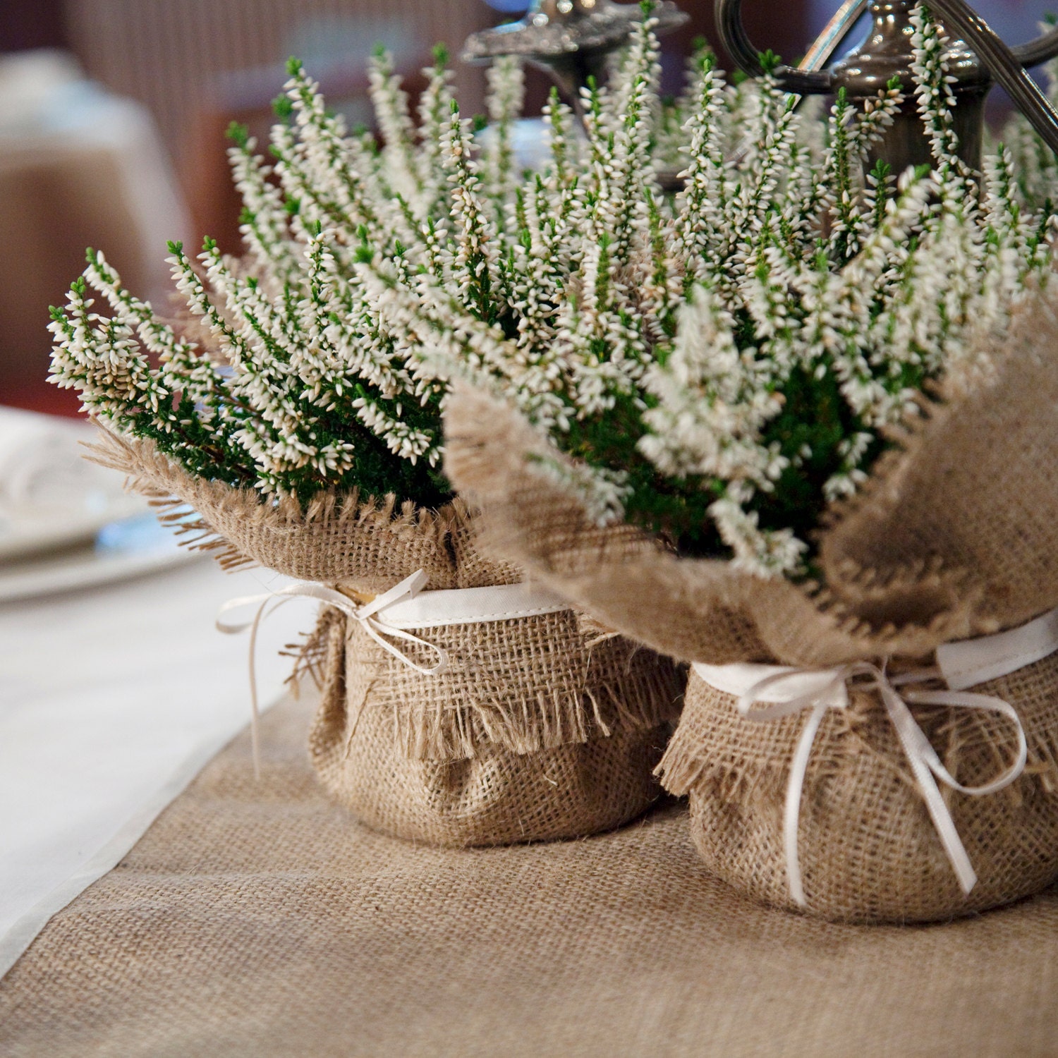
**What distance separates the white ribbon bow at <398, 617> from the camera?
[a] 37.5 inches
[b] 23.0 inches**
[b] 23.0 inches

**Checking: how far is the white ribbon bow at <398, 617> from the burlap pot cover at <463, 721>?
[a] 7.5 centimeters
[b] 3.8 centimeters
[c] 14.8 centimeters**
[b] 3.8 centimeters

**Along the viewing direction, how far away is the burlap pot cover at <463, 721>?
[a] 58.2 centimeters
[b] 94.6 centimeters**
[a] 58.2 centimeters

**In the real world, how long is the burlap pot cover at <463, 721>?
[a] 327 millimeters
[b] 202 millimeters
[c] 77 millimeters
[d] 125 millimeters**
[b] 202 millimeters

